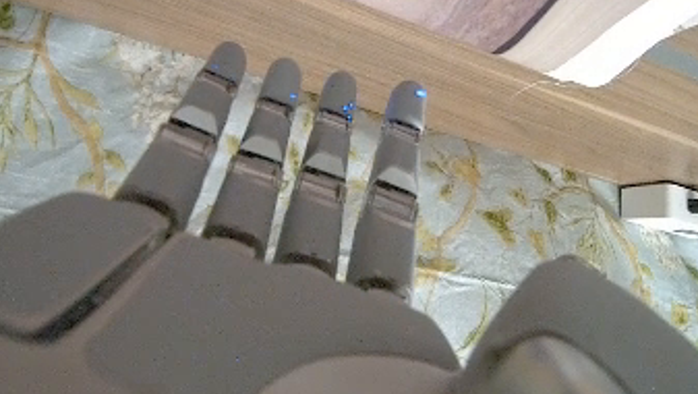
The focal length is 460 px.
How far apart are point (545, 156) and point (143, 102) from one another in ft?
1.564

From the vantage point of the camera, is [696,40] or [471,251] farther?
[471,251]

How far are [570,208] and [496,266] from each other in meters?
0.172

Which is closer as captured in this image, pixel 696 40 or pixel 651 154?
pixel 696 40

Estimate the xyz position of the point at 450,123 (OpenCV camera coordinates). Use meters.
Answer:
(0.118, -0.080, 0.532)

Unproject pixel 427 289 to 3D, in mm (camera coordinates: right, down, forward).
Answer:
(81, 87, 485)

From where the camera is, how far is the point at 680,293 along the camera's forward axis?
669 millimetres

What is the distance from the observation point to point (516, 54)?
11.11 inches

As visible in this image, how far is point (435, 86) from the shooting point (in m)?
0.439

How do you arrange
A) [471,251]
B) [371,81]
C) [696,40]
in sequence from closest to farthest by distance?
[696,40] < [371,81] < [471,251]

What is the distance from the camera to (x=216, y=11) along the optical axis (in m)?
0.369

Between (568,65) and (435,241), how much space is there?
251 millimetres

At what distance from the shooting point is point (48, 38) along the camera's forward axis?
0.424m

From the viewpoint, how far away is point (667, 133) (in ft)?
1.508

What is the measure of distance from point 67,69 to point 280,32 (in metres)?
0.214

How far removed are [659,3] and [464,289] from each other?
1.061ft

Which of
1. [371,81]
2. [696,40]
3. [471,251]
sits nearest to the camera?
[696,40]

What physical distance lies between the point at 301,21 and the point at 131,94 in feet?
0.640

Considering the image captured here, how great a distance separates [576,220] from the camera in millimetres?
610

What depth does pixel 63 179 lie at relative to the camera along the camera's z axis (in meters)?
0.421

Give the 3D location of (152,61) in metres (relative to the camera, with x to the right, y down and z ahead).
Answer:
(-0.197, -0.126, 0.452)

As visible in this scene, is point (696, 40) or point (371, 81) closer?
point (696, 40)

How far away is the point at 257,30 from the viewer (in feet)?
1.277
